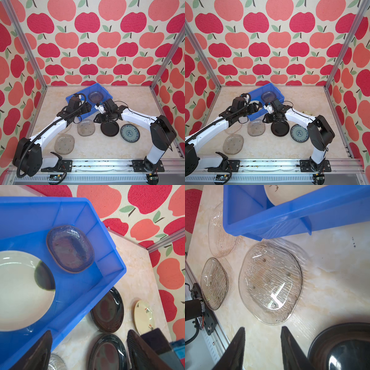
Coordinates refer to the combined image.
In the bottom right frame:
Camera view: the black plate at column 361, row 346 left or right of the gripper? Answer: Right for the black plate at column 361, row 346.
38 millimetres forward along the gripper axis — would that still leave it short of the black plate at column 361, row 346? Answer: no
